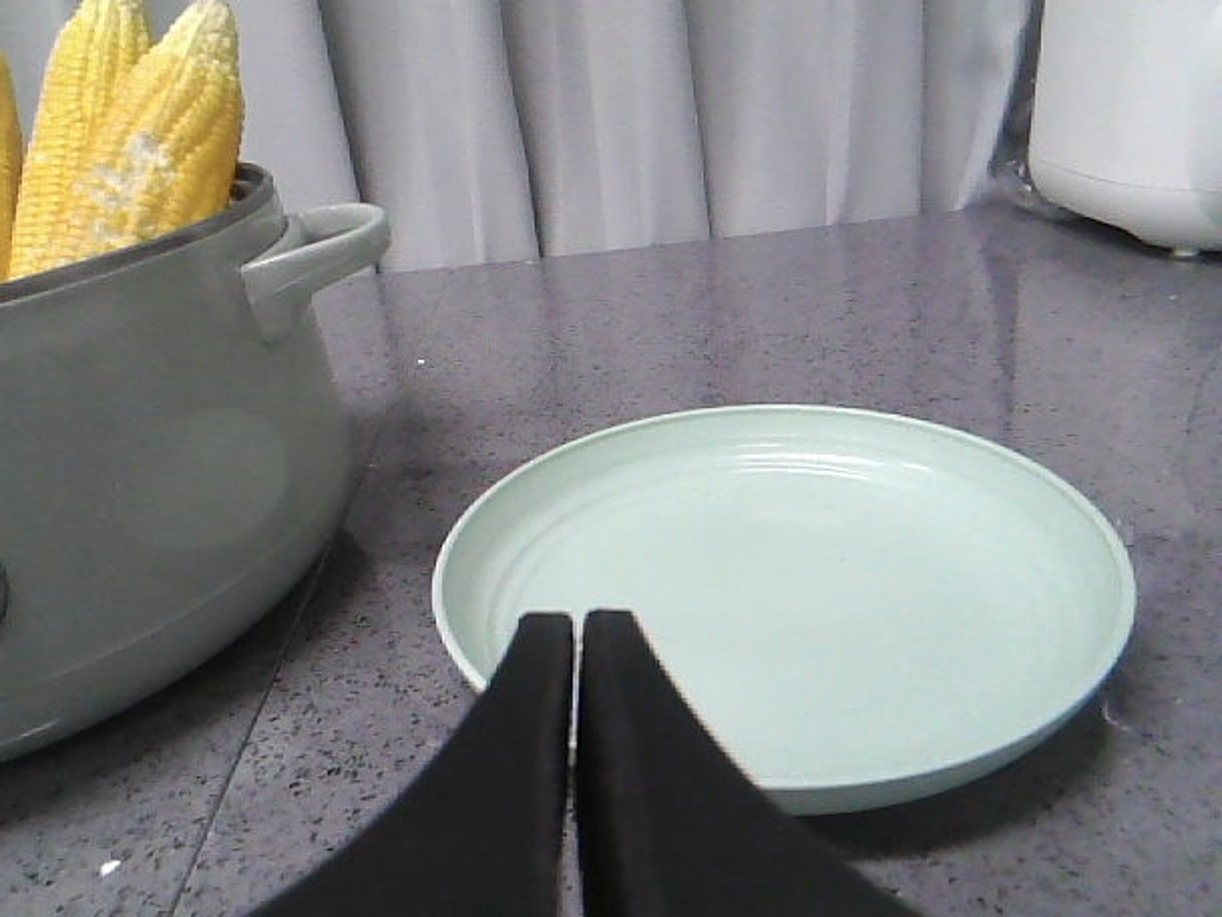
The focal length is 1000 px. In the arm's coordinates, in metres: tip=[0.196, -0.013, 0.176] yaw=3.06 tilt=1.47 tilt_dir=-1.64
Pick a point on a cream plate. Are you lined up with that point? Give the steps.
Cream plate: pixel (881, 602)
Spot straight below the gripper: below the image
Error right in the image ~ 0.085 m
Error up in the image ~ 0.153 m
Image right, in the arm's axes = (cos(yaw), sin(yaw)) = (cos(3.06), sin(3.06)) = (-0.997, 0.082)
Image up, in the arm's axes = (-sin(yaw), cos(yaw)) = (-0.082, -0.997)
Move = error right * image right + error up * image up = 0.085 * (-0.997, 0.082) + 0.153 * (-0.082, -0.997) = (-0.097, -0.146) m
New position = tip + move = (0.196, -0.013) + (-0.097, -0.146) = (0.099, -0.159) m
Distance to move = sqrt((-0.097)**2 + (-0.146)**2) = 0.175 m
Lined up (within 0.02 m)? 0.175 >= 0.02, so no
